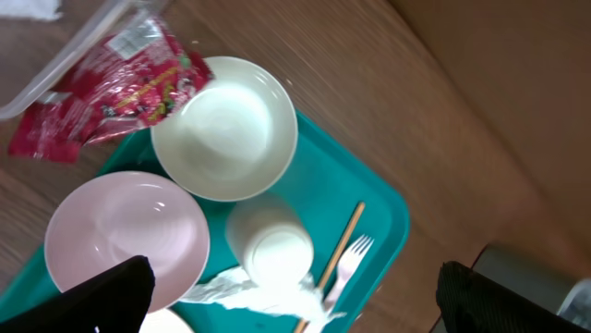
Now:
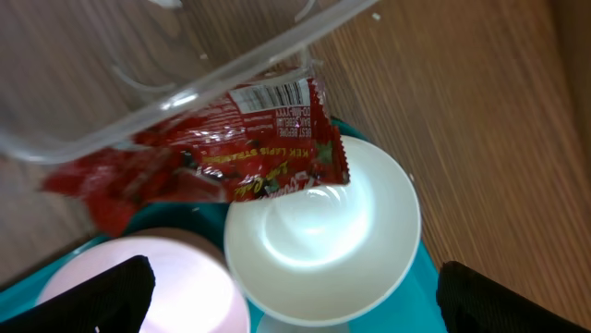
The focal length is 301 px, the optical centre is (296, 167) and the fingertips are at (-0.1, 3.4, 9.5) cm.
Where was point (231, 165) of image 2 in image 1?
[137, 102]
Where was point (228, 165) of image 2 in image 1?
[135, 102]
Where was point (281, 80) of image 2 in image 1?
[135, 24]
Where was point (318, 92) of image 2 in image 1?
[162, 24]
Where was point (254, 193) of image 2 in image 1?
[162, 114]
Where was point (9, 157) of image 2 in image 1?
out of view
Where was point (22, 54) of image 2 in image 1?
out of view
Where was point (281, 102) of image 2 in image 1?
[145, 41]
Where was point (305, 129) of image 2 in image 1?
[167, 52]
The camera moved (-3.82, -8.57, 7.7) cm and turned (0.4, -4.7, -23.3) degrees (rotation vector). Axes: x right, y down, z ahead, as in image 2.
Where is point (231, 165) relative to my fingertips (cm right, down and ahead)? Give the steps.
Match in image 1: (137, 102)
Lens distortion: small
Without the rotation = (137, 102) rotated by (-0.4, 4.7, 23.3) degrees = (203, 56)
Disparity in y = 56 - 165 = -109 px
Pixels from centre = 56 - 167 = -111 px
Depth = (focal length * move down - pixels from centre * move ahead) / disparity = (301 * (-8.57) - (-111) * 7.7) / (-109) = (-2579.57 - (-854.7)) / (-109) = -1724.87 / (-109) = 15.8 cm
Right of the camera = (x - centre x) * depth / focal length = (231 - 296) * 15.8 / 301 = -3.4 cm
Down from the camera = (y - centre y) * depth / focal length = (165 - 167) * 15.8 / 301 = -0.1 cm
Offset = (right, down, depth) - fingertips = (-3.4, -0.1, 15.8) - (-0.1, 3.4, 9.5) = (-3.3, -3.5, 6.3) cm
Between the fingers? no
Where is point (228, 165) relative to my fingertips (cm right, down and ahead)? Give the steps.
Match in image 1: (135, 102)
Lens distortion: small
Without the rotation = (135, 102) rotated by (-0.4, 4.7, 23.3) degrees = (202, 55)
Disparity in y = 55 - 165 = -110 px
Pixels from centre = 55 - 167 = -112 px
Depth = (focal length * move down - pixels from centre * move ahead) / disparity = (301 * (-8.57) - (-112) * 7.7) / (-110) = (-2579.57 - (-862.4)) / (-110) = -1717.17 / (-110) = 15.6 cm
Right of the camera = (x - centre x) * depth / focal length = (228 - 296) * 15.6 / 301 = -3.5 cm
Down from the camera = (y - centre y) * depth / focal length = (165 - 167) * 15.6 / 301 = -0.1 cm
Offset = (right, down, depth) - fingertips = (-3.5, -0.1, 15.6) - (-0.1, 3.4, 9.5) = (-3.4, -3.5, 6.1) cm
Between the fingers? no
